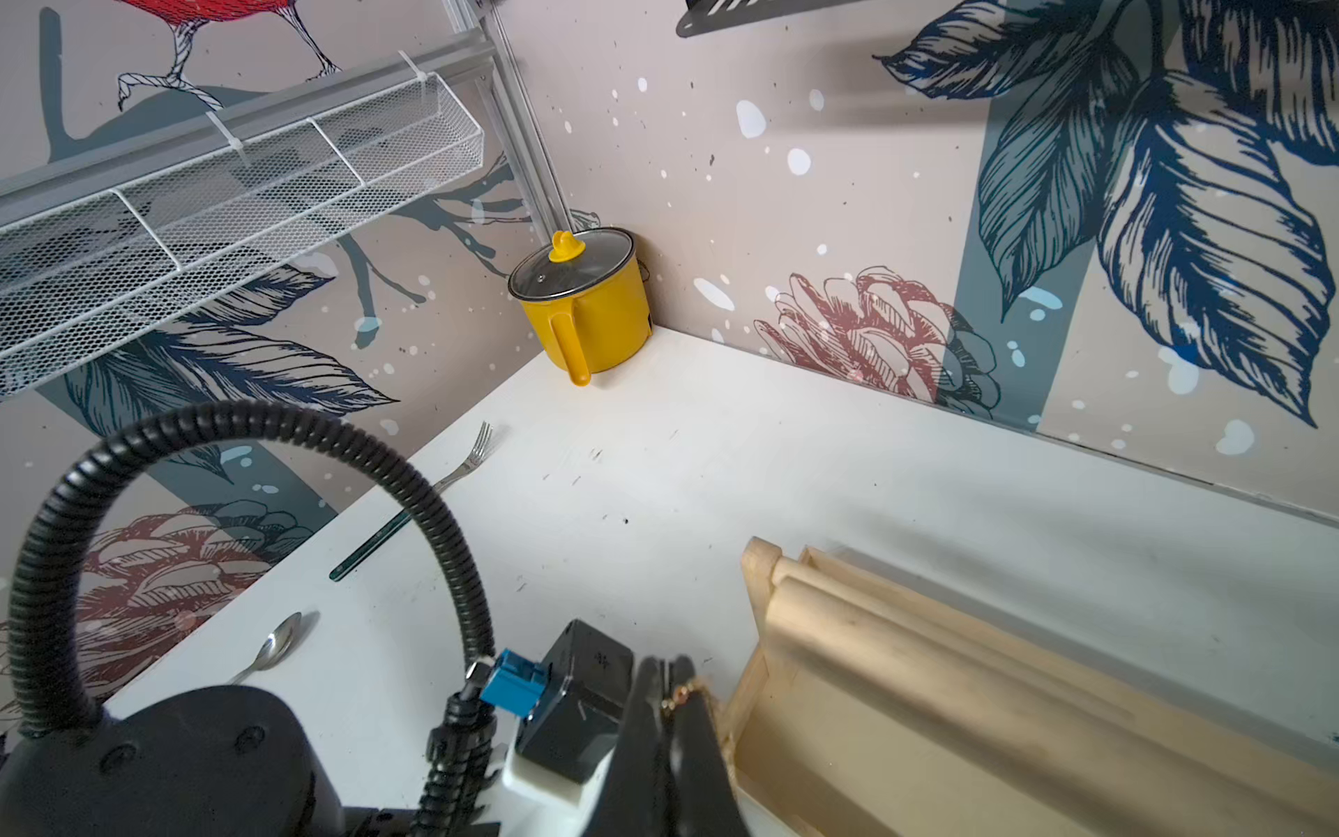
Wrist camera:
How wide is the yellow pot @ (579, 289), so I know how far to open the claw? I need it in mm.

149 mm

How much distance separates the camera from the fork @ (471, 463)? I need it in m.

0.567 m

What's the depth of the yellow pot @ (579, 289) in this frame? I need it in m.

0.546 m

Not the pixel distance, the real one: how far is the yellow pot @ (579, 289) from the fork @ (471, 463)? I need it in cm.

23.4 cm

